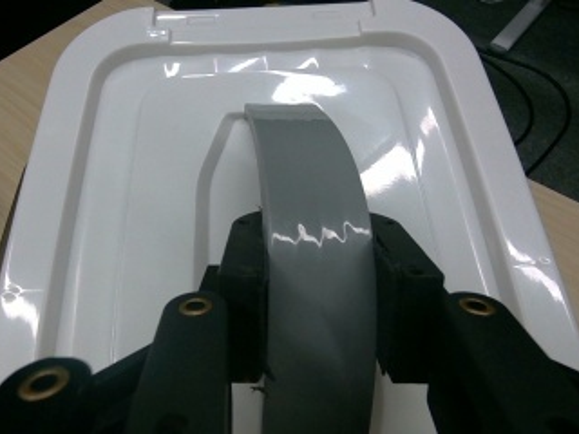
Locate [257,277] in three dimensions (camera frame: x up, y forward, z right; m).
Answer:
(-0.011, 0.073, -0.006)

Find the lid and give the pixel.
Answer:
[120,163]

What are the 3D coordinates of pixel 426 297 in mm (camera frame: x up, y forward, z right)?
(-15, 73, 25)

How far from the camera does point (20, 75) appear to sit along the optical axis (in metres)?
0.47

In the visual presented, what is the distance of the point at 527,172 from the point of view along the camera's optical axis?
1.23 m

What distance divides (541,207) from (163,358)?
16.93 inches

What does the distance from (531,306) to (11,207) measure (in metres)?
0.43

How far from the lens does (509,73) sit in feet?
4.79

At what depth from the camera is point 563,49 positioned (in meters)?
1.54

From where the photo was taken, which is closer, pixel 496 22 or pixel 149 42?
pixel 149 42

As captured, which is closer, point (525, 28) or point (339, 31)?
point (339, 31)

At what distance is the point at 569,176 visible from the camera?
122.8cm

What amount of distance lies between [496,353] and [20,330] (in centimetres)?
11.6

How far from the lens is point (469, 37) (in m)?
1.55

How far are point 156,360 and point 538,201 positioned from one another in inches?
17.05

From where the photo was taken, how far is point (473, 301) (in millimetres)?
71

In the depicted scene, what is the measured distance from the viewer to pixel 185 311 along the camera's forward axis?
2.62 inches

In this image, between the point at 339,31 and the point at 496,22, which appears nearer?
the point at 339,31
